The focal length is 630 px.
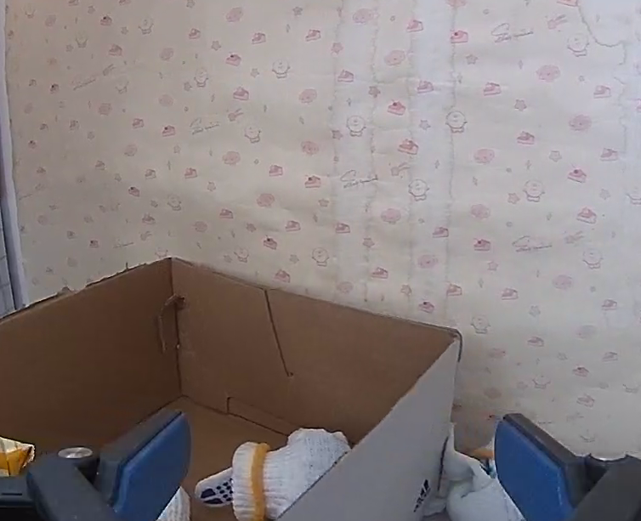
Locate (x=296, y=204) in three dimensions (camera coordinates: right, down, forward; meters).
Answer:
(-0.015, -0.035, 0.397)

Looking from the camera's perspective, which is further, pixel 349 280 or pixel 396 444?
pixel 349 280

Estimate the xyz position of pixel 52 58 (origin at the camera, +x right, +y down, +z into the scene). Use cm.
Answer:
(-20.4, -15.3, 43.6)

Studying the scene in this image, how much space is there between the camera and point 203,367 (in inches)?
18.24

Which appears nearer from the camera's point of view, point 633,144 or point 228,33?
point 633,144

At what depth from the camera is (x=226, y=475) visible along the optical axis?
34.9 cm

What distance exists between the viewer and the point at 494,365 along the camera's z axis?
0.384 meters

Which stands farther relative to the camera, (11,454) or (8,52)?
(8,52)

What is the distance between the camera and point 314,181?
387 mm

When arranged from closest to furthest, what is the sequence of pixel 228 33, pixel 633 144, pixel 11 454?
pixel 11 454 < pixel 633 144 < pixel 228 33

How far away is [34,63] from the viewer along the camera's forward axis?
17.44 inches

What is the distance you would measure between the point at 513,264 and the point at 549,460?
26.8cm

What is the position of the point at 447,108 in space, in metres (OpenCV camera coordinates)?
(0.070, -0.085, 0.344)

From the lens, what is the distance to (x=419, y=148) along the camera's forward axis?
35.8cm

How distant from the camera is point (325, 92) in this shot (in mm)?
365

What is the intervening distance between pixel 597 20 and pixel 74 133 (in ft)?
1.196

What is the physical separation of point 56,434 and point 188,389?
12.3 cm

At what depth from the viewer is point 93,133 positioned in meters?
0.440

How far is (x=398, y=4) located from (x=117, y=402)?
0.322 meters

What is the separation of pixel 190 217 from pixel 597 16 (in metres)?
0.287

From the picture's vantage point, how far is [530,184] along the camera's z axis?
1.115ft

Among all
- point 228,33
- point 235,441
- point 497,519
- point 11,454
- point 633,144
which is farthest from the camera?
point 235,441

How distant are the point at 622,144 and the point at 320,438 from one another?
0.765ft
